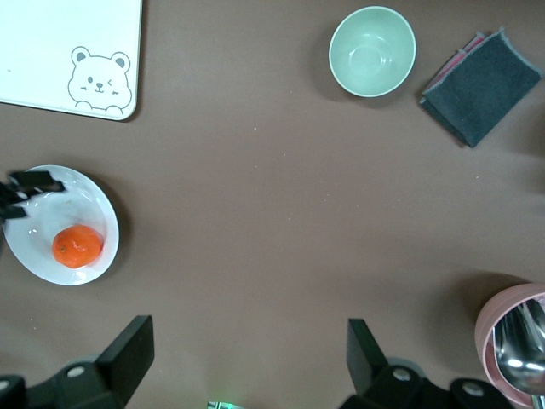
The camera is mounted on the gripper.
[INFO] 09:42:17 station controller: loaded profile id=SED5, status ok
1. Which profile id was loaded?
SED5
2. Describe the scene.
A brownish-grey surface is seen from above, with a mint green bowl, a folded dark cloth and a white plate holding a small orange item. A white board with a bear drawing sits in the top left corner, and a pink container with metal utensils is at the right edge. Black gripper parts show along the bottom and at the left.
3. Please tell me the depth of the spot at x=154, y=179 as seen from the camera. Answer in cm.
58.6 cm.
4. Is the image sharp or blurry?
Mostly sharp
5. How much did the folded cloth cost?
The photo can't show what the cloth cost, so I can't tell.
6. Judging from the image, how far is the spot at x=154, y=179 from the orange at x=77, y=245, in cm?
17.2 cm.
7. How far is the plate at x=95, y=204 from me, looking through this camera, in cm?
59.2 cm.
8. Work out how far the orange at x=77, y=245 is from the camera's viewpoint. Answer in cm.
56.3 cm.
